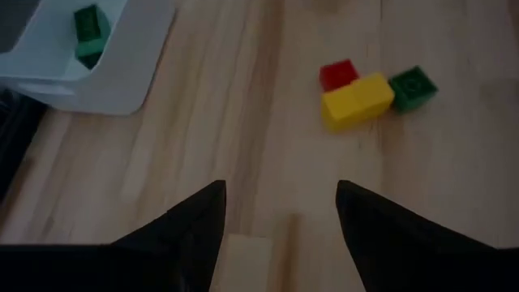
Q1. If the robot shifts sideways to the camera's left, does it go away from or toward the green block at (415, 88)? Format: JSON
A1. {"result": "away from"}

Q2. Is there more horizontal room between the red block at (339, 74) and the right edge of the photo than between it and the left edge? Format: JSON
A2. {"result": "no"}

Q3. If the gripper slid straight sideways into the green block at (415, 88), which side of the green block at (415, 88), as the camera sees it, would take the hit, left or right? Format: JSON
A3. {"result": "left"}

